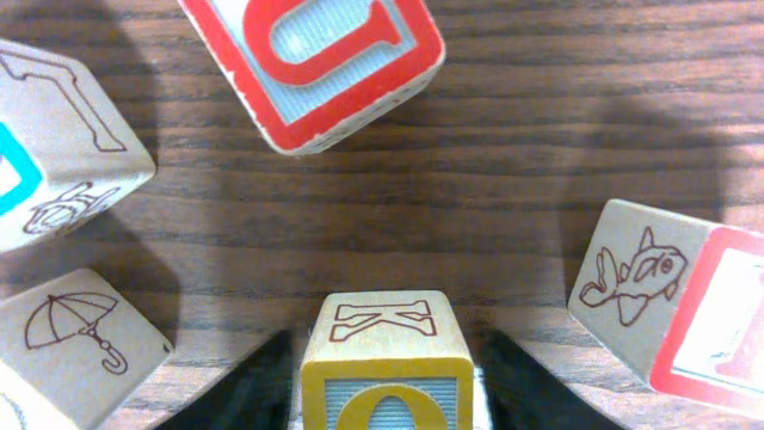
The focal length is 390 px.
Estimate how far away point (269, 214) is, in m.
0.090
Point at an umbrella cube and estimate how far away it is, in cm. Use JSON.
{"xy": [84, 348], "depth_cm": 7.7}
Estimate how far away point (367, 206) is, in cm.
9.0
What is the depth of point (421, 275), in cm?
9.3
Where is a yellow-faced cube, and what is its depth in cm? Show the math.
Location: (386, 372)
Edge pixels: (303, 360), (472, 360)
Size in the image = 472 - 303 = 169 px
Actual size ≈ 2.8 cm
Distance = focal length × actual size / size in the image = 390 × 2.8 / 169 = 6.5 cm
